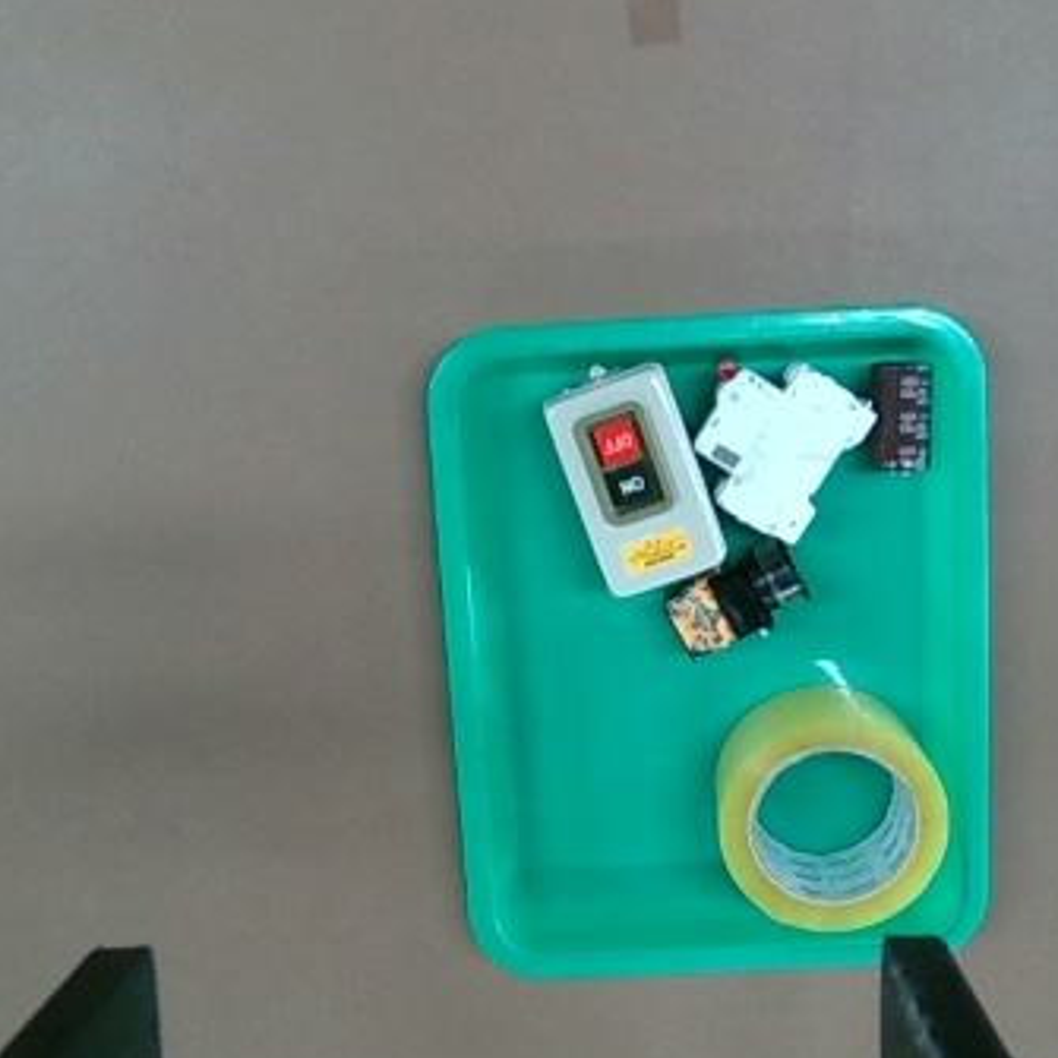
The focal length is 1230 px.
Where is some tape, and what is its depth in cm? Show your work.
Pixel: (851, 885)
Opposite edges: (833, 690), (833, 930)
Span in the image = 930 − 690 = 240 px
True span ≈ 11.7 cm
Depth = focal length × true span / span in the image = 1230 × 11.7 / 240 = 60.0 cm
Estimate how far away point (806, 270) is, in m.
0.592
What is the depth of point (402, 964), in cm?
66.1
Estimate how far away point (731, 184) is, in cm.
58.6
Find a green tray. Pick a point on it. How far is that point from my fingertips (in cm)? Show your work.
Where the fingertips would meet: pixel (527, 966), depth ≈ 16.4 cm
Green tray: pixel (589, 727), depth ≈ 63.5 cm
Forward = object depth − fingertip depth = 63.5 − 16.4 = 47.1 cm
Right of the fingertips ≈ 0.3 cm
Down from the fingertips ≈ 5.4 cm
Total distance = √(forward² + right² + down²) = √(47.1² + 0.3² + 5.4²) = 47.4 cm
